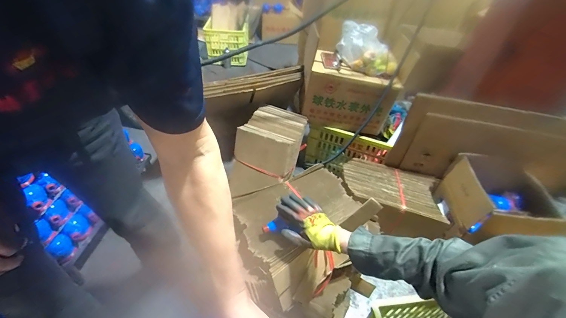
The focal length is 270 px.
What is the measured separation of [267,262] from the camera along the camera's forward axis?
0.706 metres

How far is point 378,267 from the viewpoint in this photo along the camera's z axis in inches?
23.71

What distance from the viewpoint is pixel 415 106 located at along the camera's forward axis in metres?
1.130

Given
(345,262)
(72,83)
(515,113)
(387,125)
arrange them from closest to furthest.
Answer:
(72,83), (345,262), (515,113), (387,125)

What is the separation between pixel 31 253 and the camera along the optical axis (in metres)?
0.511

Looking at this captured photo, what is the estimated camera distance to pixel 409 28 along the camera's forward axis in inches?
47.36

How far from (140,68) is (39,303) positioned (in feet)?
1.832

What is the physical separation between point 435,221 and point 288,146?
24.43 inches

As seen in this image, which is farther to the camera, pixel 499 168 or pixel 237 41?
pixel 237 41

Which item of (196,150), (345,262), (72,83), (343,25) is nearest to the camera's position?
(72,83)

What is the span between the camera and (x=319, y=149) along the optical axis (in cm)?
143.5

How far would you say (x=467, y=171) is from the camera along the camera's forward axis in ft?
3.465

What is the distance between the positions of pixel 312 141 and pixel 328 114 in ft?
0.659

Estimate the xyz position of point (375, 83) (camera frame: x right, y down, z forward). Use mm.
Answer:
(406, -329, 1187)

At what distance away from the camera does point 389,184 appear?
1.146 m

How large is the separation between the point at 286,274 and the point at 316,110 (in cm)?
79.4

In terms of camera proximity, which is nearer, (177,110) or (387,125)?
(177,110)

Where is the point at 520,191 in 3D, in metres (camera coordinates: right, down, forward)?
(0.955, 0.131, 1.091)

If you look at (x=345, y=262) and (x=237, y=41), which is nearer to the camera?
(x=345, y=262)

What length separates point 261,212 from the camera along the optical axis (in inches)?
32.38

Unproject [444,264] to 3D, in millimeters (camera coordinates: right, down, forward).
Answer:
(276, 180, 464)

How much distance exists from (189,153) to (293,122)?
0.924m

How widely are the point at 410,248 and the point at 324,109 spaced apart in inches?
32.09
